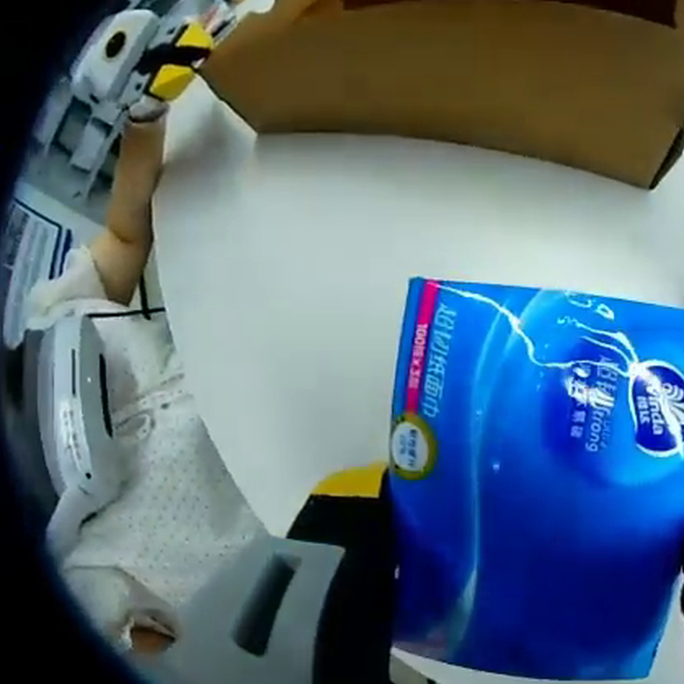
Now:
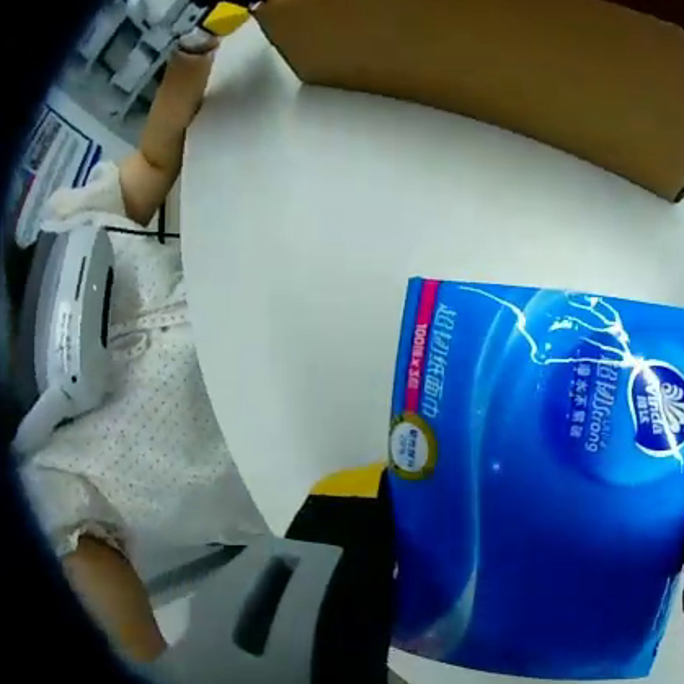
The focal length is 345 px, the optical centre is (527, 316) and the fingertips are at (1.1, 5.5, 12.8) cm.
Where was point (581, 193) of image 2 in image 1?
[552, 195]
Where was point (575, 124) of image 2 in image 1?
[535, 128]
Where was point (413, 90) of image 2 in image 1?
[365, 121]
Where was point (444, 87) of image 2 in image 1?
[396, 112]
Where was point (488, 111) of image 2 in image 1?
[443, 129]
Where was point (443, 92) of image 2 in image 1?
[393, 118]
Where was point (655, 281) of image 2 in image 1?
[641, 271]
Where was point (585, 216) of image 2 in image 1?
[561, 217]
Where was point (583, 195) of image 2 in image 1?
[554, 197]
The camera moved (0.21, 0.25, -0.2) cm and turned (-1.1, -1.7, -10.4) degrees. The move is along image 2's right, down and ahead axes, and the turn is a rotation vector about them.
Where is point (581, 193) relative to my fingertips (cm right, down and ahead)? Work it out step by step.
Same point in image 1: (552, 195)
Lens distortion: small
With the camera's turn undone = (552, 195) rotated by (1.1, 1.7, 10.4) degrees = (585, 195)
Shift in x = 585 − 581 = 4 px, too small to triangulate
Depth ≈ 15.2 cm
Right of the camera ≈ 2.5 cm
Down from the camera ≈ -5.7 cm
From the fingertips = (right, down, depth) − fingertips = (2.5, -5.7, 15.2) − (1.1, 5.5, 12.8) = (1.4, -11.2, 2.4) cm
Between the fingers? no
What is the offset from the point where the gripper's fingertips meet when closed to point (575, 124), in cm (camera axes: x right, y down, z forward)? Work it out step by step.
Same point in image 1: (535, 128)
Lens distortion: too large to triangulate
Depth ≈ 13.3 cm
Right of the camera ≈ 2.1 cm
Down from the camera ≈ -8.4 cm
From the fingertips = (right, down, depth) − fingertips = (2.1, -8.4, 13.3) − (1.1, 5.5, 12.8) = (1.0, -13.9, 0.5) cm
Between the fingers? no
